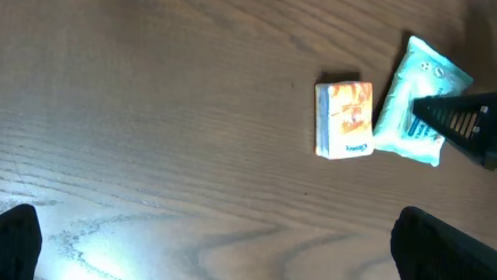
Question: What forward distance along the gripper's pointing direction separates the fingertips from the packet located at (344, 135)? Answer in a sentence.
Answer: Counting only the direction the gripper points, the packet located at (344, 135) is ahead of the jaw tips by 0.239 metres.

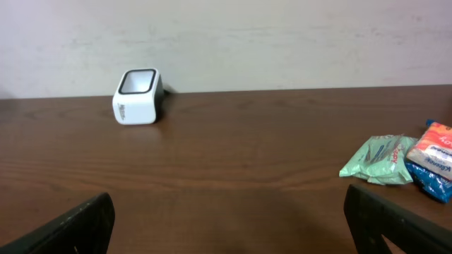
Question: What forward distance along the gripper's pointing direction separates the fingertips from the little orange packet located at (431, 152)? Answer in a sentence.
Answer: Counting only the direction the gripper points, the little orange packet located at (431, 152) is ahead of the jaw tips by 0.177 metres.

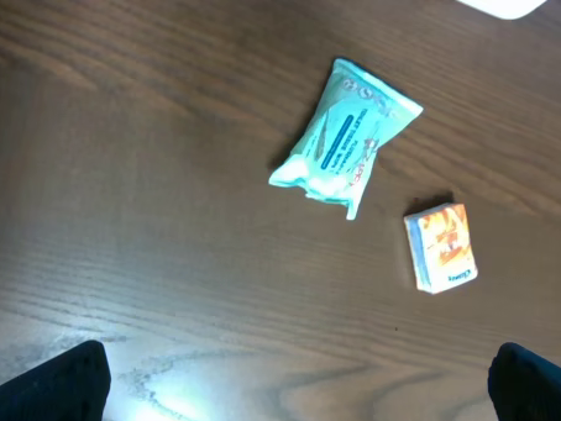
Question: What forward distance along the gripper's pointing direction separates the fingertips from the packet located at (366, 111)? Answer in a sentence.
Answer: Counting only the direction the gripper points, the packet located at (366, 111) is ahead of the jaw tips by 0.262 metres.

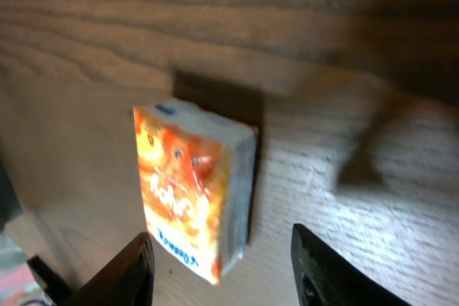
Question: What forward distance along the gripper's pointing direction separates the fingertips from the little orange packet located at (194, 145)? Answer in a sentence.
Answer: Counting only the direction the gripper points, the little orange packet is ahead of the jaw tips by 0.023 metres.

